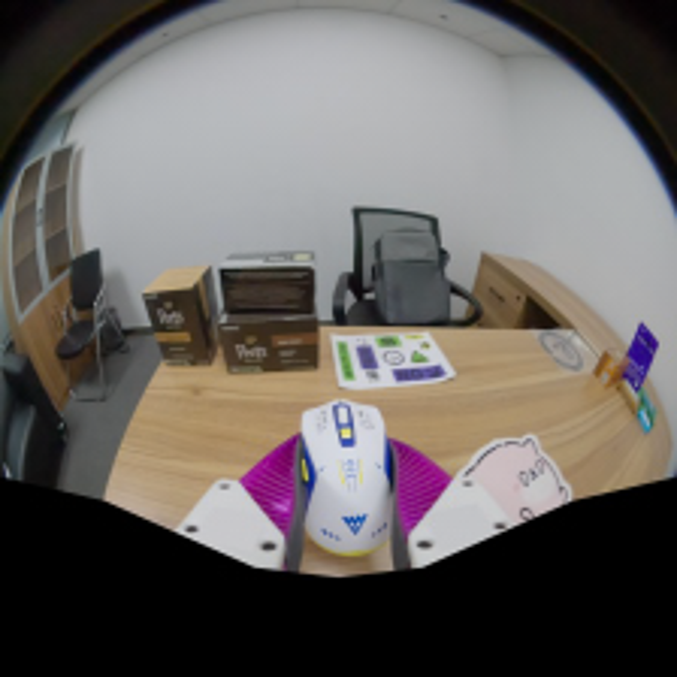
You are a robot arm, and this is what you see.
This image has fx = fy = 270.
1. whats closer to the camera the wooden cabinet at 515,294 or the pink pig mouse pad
Going with the pink pig mouse pad.
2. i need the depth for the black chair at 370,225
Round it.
Around 112 centimetres.
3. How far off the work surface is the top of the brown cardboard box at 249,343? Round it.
It reaches 10 centimetres.
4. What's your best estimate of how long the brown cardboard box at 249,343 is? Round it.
It's 15 centimetres long.
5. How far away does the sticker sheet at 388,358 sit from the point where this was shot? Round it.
I'd say 46 centimetres.
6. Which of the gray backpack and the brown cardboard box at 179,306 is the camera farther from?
The gray backpack is the more distant one.
